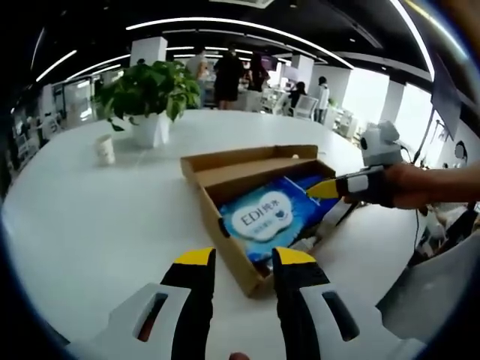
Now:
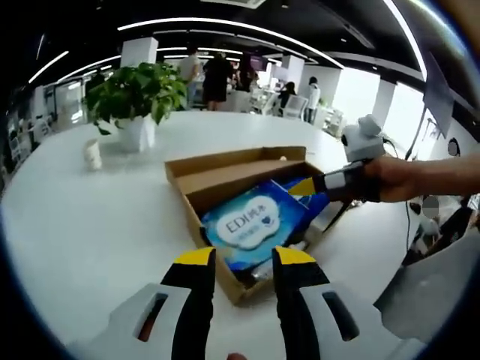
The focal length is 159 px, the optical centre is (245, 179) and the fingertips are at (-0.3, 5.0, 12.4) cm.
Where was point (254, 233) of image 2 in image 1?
[268, 226]
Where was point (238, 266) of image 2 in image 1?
[253, 257]
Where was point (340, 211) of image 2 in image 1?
[350, 208]
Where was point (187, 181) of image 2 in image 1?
[205, 175]
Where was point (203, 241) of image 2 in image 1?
[221, 232]
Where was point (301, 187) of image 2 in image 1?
[321, 188]
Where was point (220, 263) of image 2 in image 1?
[238, 254]
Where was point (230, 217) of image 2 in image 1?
[245, 211]
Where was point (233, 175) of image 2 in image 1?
[248, 171]
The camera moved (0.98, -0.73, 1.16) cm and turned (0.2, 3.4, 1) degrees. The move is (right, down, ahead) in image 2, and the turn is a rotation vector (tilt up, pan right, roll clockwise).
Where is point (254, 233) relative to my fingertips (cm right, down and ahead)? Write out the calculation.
Match in image 1: (268, 226)
Lens distortion: small
Without the rotation = (268, 226) rotated by (-0.2, -3.4, -1) degrees = (259, 226)
Disparity in y = 226 − 233 = -7 px, too small to triangulate
Estimated depth ≈ 23.1 cm
Right of the camera ≈ 1.3 cm
Down from the camera ≈ 8.3 cm
From the fingertips = (right, down, depth) − fingertips = (1.3, 8.3, 23.1) − (-0.3, 5.0, 12.4) = (1.6, 3.3, 10.7) cm
Between the fingers? no
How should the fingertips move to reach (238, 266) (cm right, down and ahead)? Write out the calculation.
Match in image 1: (253, 257)
Lens distortion: too large to triangulate
Estimated depth ≈ 19.1 cm
Right of the camera ≈ -1.0 cm
Down from the camera ≈ 11.7 cm
From the fingertips = (right, down, depth) − fingertips = (-1.0, 11.7, 19.1) − (-0.3, 5.0, 12.4) = (-0.7, 6.7, 6.7) cm
Between the fingers? no
